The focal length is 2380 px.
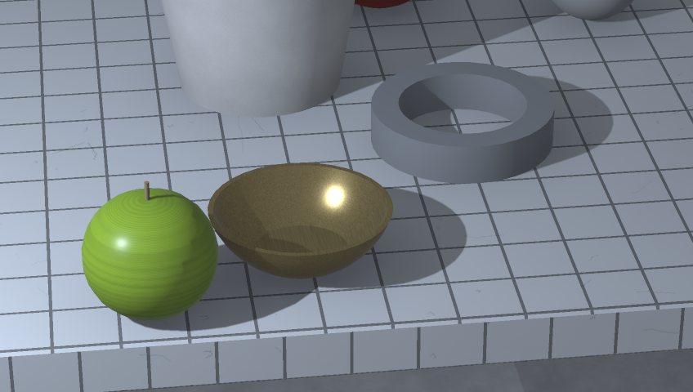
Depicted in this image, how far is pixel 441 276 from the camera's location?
4.196ft

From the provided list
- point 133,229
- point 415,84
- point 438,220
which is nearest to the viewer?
point 133,229

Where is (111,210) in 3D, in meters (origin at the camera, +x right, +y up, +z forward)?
(-0.121, -0.007, 1.219)

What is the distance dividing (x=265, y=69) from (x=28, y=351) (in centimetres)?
27.7

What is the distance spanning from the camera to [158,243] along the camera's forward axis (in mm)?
1203

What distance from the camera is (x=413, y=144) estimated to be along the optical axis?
136.4 centimetres

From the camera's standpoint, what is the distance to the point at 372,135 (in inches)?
55.28

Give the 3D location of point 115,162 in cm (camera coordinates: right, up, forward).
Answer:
(-13.5, 1.9, 138.9)

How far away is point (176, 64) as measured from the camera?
145.9cm

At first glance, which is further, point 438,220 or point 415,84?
point 415,84

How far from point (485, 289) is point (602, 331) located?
0.217 feet

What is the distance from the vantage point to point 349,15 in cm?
143.8

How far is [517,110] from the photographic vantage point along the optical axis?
4.669ft

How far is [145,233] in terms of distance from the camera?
1203 mm

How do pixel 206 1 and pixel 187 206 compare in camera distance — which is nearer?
pixel 187 206

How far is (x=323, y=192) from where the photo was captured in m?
1.32

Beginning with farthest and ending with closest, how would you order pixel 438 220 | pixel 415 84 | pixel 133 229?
1. pixel 415 84
2. pixel 438 220
3. pixel 133 229

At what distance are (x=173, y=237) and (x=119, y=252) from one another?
1.12 inches

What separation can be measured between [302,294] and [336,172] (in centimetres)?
8.8

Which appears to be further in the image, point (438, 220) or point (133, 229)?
point (438, 220)

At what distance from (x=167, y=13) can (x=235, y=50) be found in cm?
5.3

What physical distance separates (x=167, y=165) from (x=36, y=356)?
0.20m

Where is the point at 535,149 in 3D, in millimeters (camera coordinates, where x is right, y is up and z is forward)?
(110, 27, 1377)
